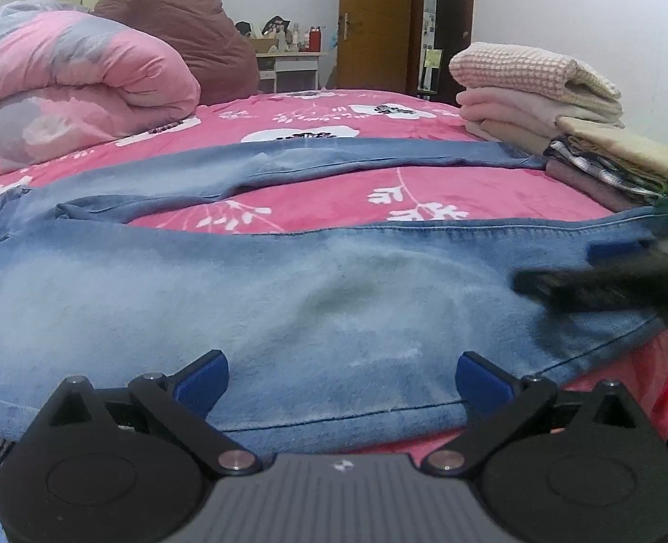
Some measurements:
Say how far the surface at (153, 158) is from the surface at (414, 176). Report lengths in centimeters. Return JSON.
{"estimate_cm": 34.7}
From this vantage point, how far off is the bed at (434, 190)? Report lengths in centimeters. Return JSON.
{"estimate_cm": 34.6}
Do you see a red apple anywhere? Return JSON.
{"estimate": false}
